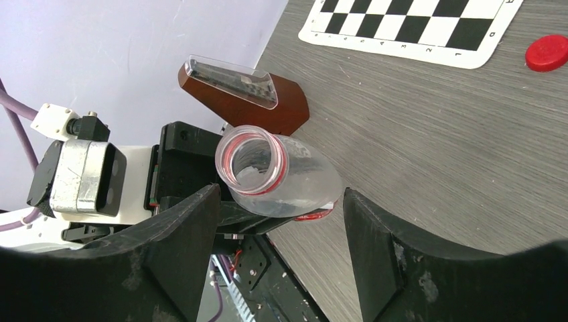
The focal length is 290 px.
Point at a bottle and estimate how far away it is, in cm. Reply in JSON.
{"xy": [280, 177], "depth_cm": 14.0}
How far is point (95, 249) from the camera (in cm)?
7.0
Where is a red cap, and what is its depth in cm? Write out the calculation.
Position in the image: (547, 51)
Edges: (546, 35), (546, 71)
Span in pixels = 71 - 35 = 36 px
Actual span ≈ 3.3 cm
Distance = focal length · actual span / span in pixels = 290 · 3.3 / 36 = 26.6 cm
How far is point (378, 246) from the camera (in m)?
0.093
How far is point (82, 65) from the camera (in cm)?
54.3
